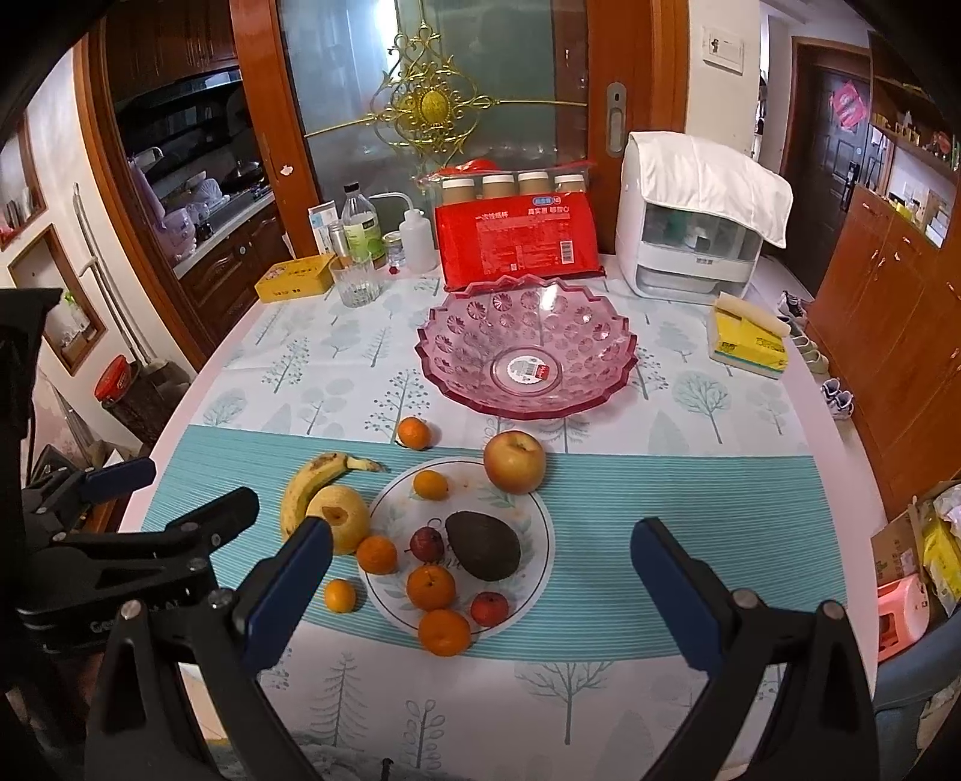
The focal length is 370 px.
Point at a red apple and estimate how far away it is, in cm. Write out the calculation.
Pixel: (514, 462)
Edges: (514, 430), (514, 494)
Size in the image = 494 − 430 = 64 px
Real size ≈ 6.5 cm
Depth = focal length × real size / size in the image = 370 × 6.5 / 64 = 37.6 cm
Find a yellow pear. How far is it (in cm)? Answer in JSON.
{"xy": [339, 516], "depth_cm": 33.6}
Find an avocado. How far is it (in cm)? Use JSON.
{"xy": [484, 544], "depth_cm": 30.7}
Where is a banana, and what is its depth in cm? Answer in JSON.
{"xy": [306, 480], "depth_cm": 38.3}
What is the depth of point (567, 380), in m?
0.480
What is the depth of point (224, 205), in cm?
121.3
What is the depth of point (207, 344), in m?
1.180
